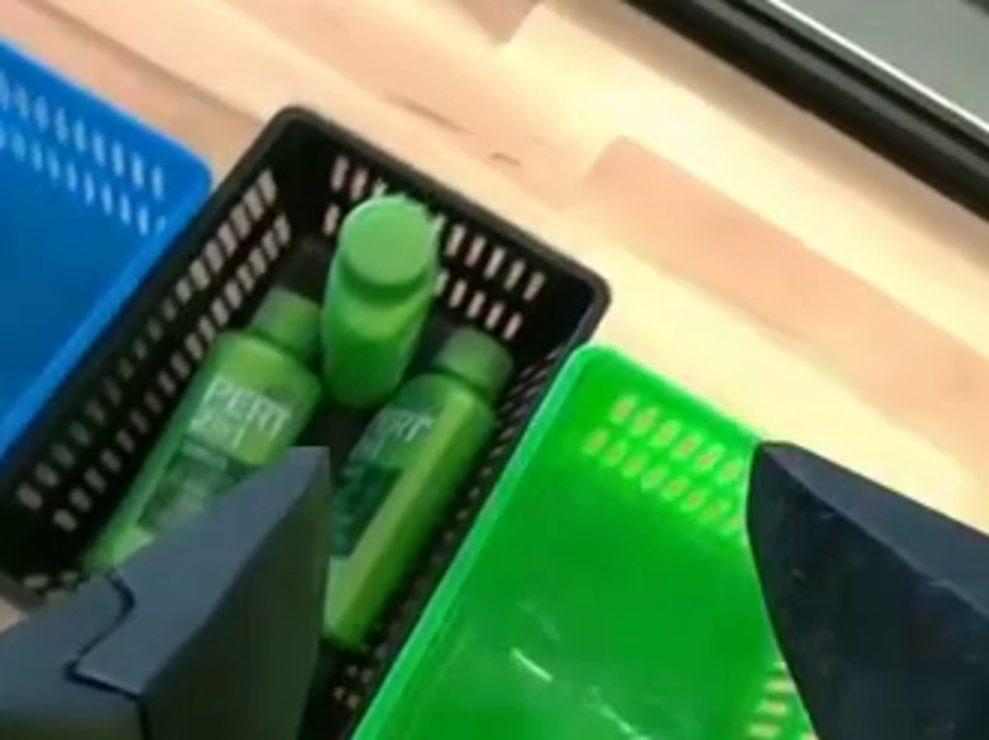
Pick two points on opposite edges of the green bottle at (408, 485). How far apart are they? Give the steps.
Real span ≈ 3.1 cm
Endpoints: (355, 452), (444, 508)
Span in the image = √((444 − 355)² + (508 − 452)²) = 105 px
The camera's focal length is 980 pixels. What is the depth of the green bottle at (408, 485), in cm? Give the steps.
Distance from the camera = focal length × real span ÷ span in the image = 980 × 3.1 ÷ 105 = 28.9 cm
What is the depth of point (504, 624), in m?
0.297
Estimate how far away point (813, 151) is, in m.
0.378
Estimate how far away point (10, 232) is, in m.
0.319
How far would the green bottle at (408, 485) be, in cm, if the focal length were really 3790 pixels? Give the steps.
Distance from the camera = focal length × real span ÷ span in the image = 3790 × 3.1 ÷ 105 = 111.9 cm
